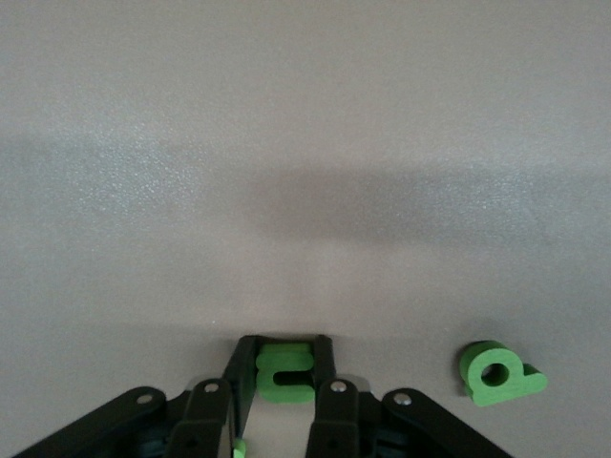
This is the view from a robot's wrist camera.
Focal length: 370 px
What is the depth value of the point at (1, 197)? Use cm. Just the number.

14.7

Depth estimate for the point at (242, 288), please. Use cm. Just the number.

15.5

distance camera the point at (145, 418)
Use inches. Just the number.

4.1

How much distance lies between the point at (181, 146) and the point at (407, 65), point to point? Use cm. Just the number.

9.5

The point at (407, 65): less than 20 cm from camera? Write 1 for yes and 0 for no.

1

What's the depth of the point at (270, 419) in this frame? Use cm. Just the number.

16.2

